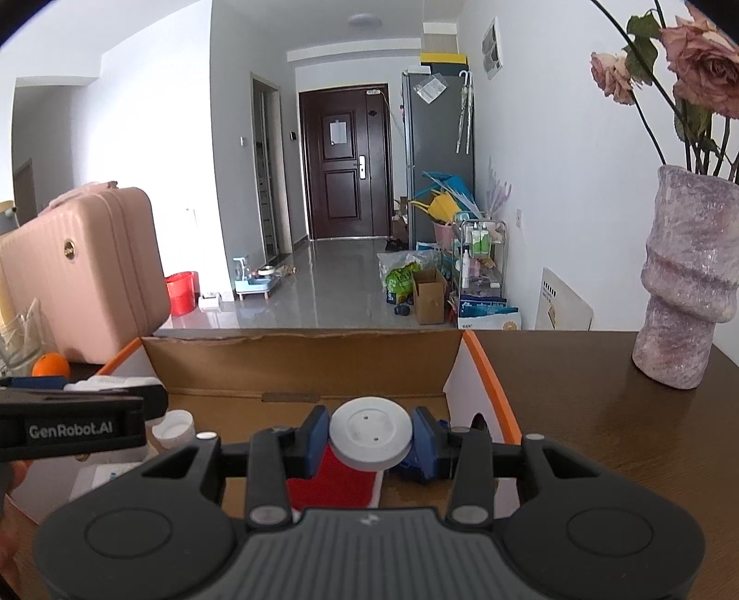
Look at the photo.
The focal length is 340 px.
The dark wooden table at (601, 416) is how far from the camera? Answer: 0.27 m
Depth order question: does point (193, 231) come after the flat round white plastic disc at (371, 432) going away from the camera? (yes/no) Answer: yes
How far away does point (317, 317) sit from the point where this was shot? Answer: 2.40 m
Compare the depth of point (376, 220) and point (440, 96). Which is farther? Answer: point (376, 220)
